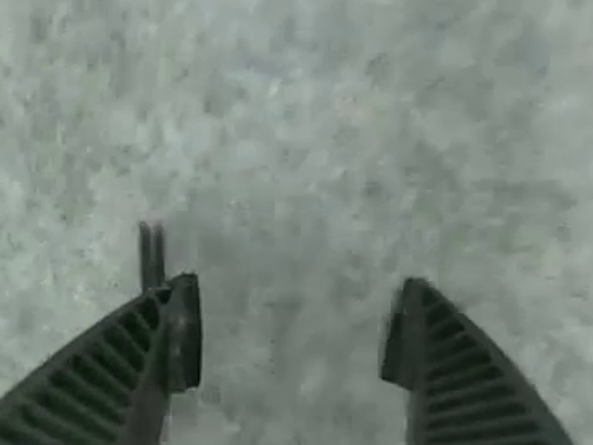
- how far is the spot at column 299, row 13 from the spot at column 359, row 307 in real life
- approximately 2.5 inches
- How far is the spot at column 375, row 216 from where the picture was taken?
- approximately 6.2 inches
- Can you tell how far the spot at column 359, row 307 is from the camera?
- approximately 6.1 inches
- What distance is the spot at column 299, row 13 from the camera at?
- approximately 5.8 inches
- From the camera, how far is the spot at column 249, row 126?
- approximately 5.7 inches
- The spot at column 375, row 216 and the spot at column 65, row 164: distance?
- approximately 2.6 inches
